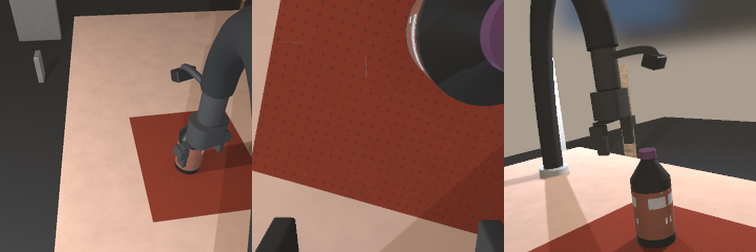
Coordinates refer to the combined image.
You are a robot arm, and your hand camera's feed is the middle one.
Along the viewing direction, how far away is the spot at pixel (x=344, y=95) (centimeters)? No need to be exact. Leave out the unit. 30
What's the distance to the spot at pixel (x=435, y=200) from the camera position (centimeters)? No need to be exact. Leave out the unit. 32
From the camera, how far is the spot at pixel (x=380, y=133) (centimeters)? No need to be exact. Leave out the unit. 30
For this image, is the spot at pixel (x=391, y=249) less than 20 cm away from the camera? Return a boolean. false
